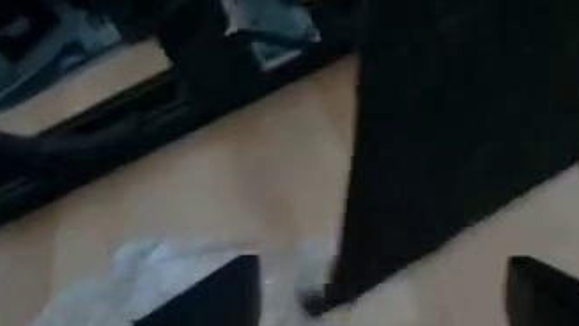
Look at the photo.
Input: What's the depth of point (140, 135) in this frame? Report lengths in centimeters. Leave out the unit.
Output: 45.5
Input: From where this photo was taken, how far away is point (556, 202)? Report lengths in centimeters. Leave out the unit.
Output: 28.5
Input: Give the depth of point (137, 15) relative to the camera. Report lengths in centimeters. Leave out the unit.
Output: 38.8
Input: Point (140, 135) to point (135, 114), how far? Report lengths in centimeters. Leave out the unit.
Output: 3.3
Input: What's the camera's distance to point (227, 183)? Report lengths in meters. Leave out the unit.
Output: 0.399
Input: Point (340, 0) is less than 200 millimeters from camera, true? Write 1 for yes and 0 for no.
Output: 0
